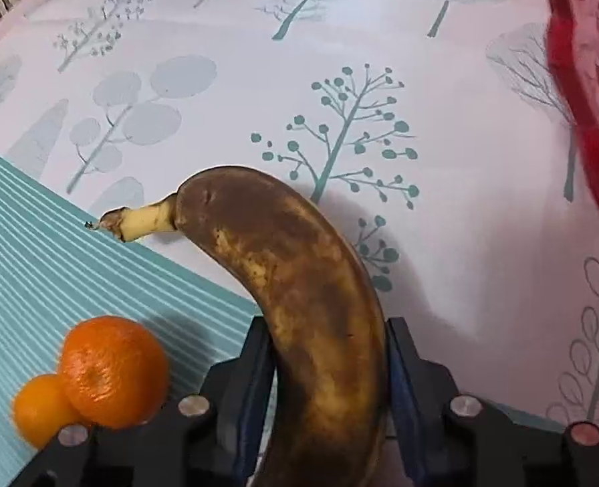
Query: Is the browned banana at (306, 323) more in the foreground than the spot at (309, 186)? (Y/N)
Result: Y
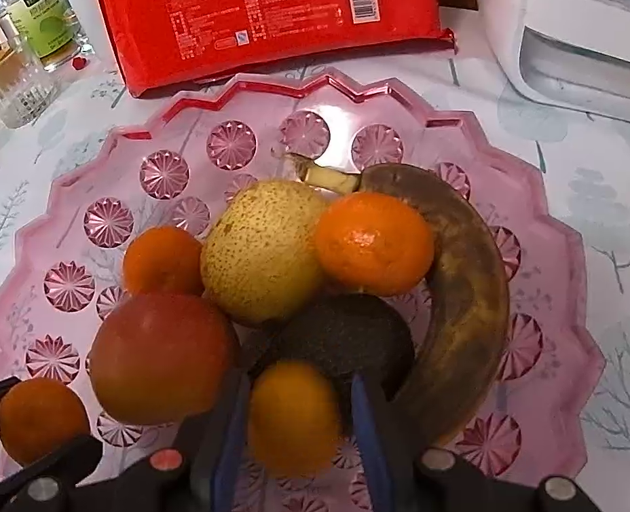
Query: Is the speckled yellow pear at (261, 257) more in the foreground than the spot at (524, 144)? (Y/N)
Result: Y
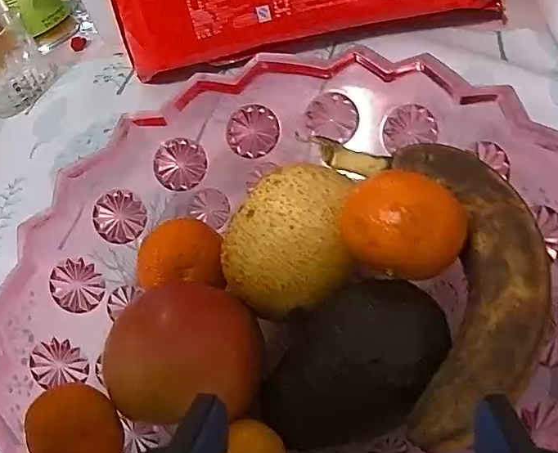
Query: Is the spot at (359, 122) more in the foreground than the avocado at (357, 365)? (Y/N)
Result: N
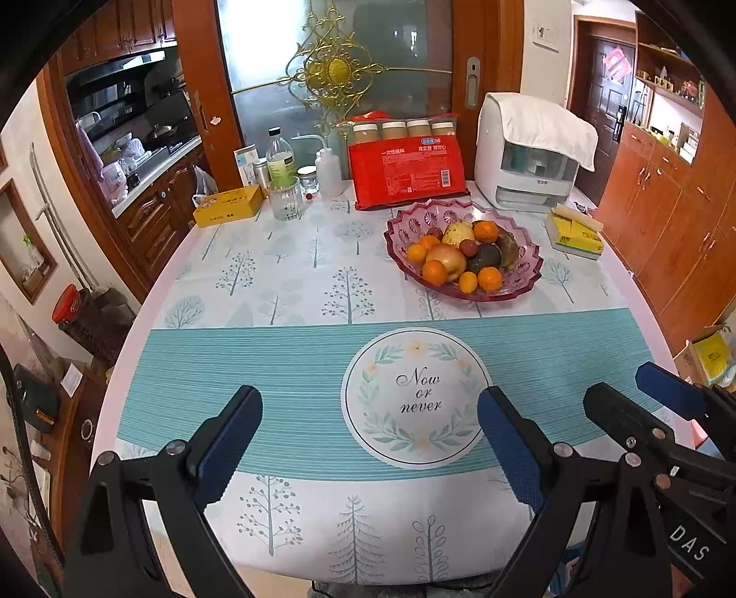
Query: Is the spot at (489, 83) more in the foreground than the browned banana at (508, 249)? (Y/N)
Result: N
